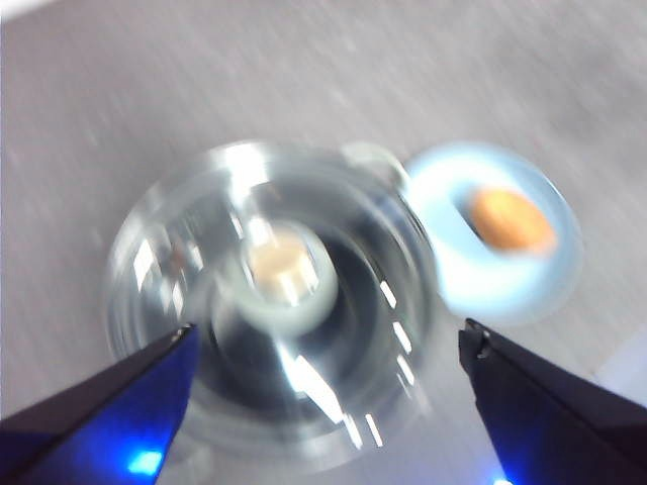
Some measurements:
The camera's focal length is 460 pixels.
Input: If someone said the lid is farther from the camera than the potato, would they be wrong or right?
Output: wrong
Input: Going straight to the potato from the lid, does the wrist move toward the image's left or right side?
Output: right
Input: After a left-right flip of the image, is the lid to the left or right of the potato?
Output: right
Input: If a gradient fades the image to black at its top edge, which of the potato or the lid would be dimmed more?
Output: the potato
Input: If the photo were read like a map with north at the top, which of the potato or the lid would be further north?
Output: the potato
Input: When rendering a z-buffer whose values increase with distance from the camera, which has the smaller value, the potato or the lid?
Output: the lid
